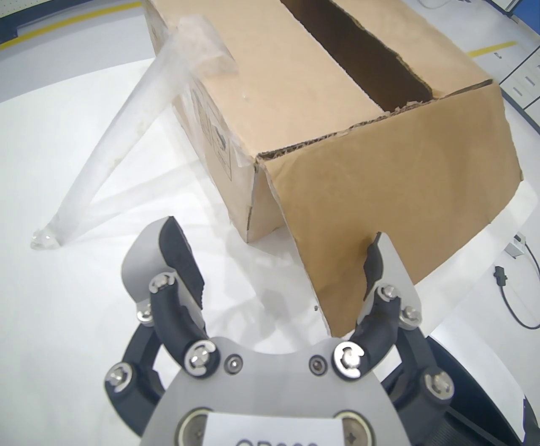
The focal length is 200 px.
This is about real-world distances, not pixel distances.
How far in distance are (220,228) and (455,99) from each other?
26.7cm

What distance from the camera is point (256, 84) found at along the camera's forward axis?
12.0cm

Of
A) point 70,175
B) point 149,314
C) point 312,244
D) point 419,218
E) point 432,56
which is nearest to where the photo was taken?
point 149,314

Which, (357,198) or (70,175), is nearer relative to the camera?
(357,198)

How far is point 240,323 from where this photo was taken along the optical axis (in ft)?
0.729

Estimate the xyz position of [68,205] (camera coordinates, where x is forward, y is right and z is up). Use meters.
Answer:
(0.196, -0.212, 0.018)

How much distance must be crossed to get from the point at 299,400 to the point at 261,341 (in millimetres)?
188

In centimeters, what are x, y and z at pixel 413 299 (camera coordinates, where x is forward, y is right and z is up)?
(8.3, 5.9, -3.2)

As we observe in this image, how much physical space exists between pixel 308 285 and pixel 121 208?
0.252m

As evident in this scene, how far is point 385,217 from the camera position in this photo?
5.40 inches

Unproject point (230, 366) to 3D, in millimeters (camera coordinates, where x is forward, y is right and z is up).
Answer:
(60, -13, -44)

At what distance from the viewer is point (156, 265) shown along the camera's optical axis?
0.081 m

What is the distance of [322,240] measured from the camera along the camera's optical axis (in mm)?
123

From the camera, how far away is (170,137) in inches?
11.42

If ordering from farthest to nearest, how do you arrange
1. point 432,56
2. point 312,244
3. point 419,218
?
1. point 432,56
2. point 419,218
3. point 312,244

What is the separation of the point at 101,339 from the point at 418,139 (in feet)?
1.122

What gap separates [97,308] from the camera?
20.5cm

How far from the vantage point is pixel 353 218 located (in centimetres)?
12.8

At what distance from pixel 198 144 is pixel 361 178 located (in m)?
0.185

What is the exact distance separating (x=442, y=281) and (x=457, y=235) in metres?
0.143

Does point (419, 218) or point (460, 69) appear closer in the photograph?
point (419, 218)

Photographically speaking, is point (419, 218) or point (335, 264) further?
point (419, 218)

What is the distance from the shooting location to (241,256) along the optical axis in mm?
248
